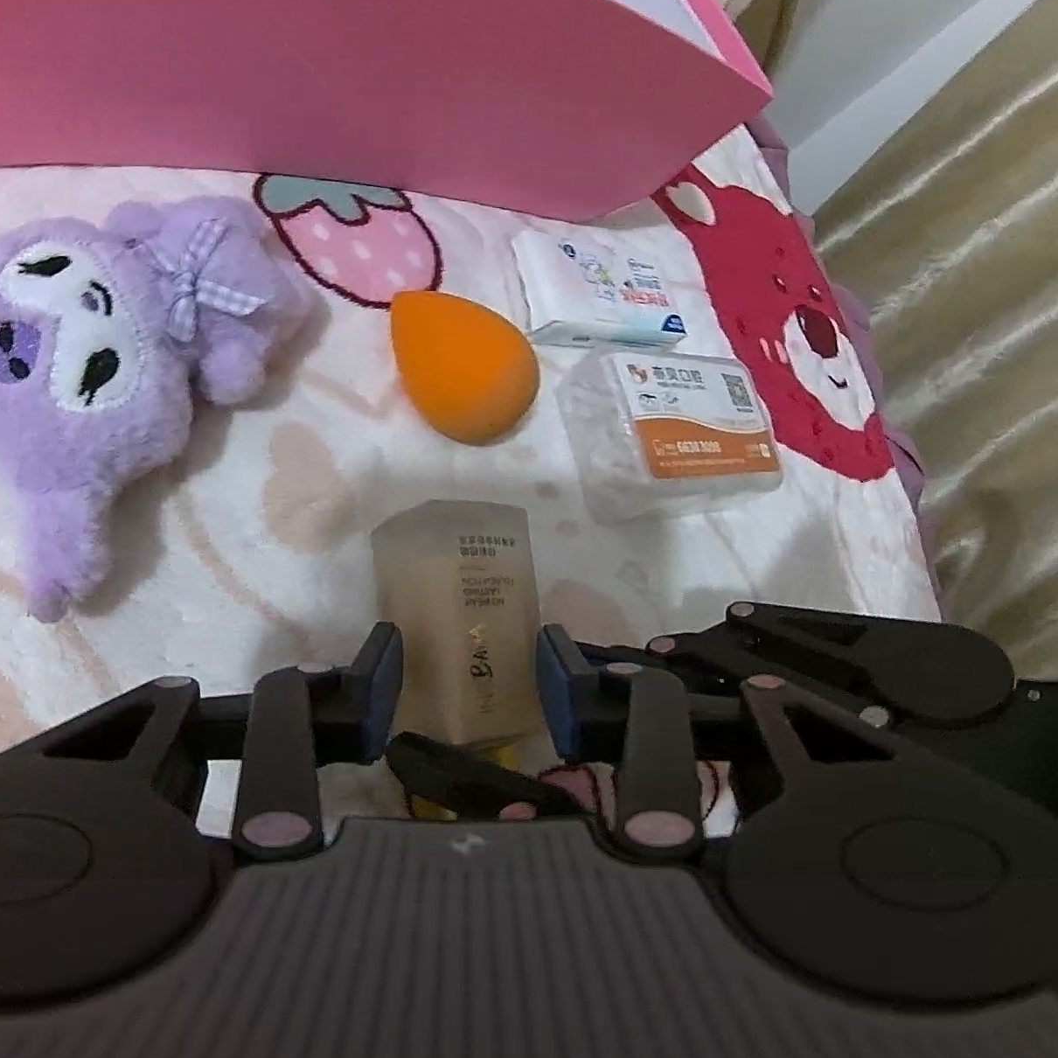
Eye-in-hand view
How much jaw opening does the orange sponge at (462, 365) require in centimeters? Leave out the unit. 4.6
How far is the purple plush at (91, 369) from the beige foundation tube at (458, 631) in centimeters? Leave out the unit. 10.3
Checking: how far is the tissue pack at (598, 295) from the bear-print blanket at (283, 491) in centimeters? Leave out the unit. 14.4
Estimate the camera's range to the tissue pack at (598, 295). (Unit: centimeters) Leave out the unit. 24.2
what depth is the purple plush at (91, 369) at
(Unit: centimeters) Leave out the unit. 12.6
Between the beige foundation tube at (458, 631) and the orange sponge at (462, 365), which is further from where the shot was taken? orange sponge
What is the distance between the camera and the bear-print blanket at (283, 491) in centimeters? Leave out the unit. 17.4
